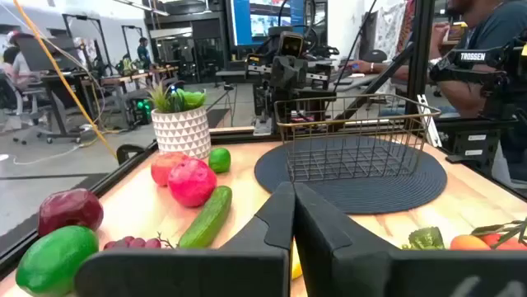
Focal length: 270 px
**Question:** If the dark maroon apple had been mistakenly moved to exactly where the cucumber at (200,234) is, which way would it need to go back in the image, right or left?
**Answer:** left

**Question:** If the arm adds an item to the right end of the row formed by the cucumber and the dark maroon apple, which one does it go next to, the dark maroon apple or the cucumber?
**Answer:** the cucumber

